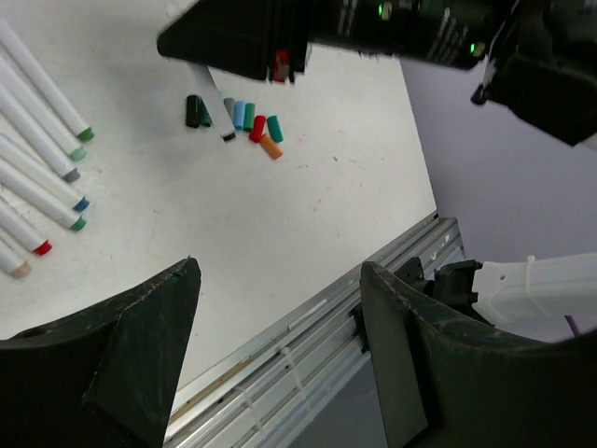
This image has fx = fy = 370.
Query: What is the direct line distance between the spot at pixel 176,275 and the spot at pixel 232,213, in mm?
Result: Close to 261 mm.
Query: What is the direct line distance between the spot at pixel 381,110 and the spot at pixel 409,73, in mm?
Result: Close to 170 mm.
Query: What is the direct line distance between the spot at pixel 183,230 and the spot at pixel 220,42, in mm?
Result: Close to 172 mm.
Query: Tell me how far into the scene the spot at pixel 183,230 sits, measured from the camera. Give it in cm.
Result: The spot at pixel 183,230 sits about 34.1 cm away.
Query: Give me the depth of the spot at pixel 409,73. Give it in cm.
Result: The camera is 71.4 cm from the spot at pixel 409,73.
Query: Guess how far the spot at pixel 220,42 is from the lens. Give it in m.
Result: Depth: 0.230 m.
